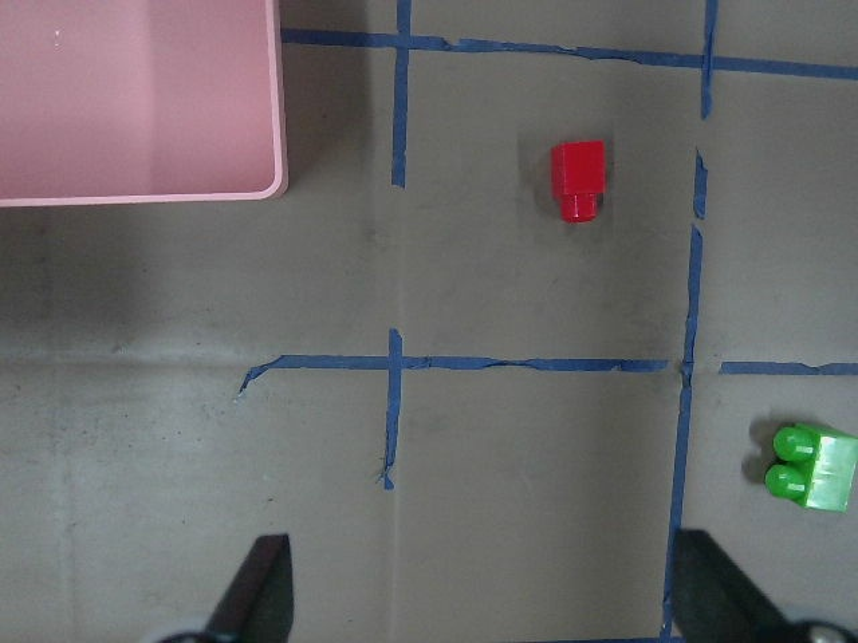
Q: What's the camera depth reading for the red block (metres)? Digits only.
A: 0.448
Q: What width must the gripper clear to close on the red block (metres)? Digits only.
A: 0.038
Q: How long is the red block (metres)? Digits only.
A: 0.058
